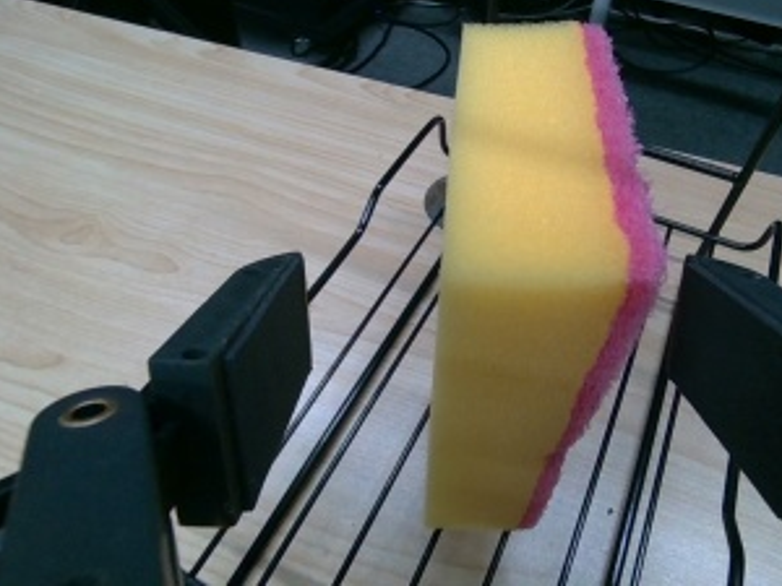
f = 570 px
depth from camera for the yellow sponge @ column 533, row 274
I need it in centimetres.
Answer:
It's about 7.6 cm away.
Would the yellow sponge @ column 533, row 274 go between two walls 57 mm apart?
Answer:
yep
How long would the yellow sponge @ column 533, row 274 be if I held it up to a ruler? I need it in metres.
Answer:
It measures roughly 0.116 m.
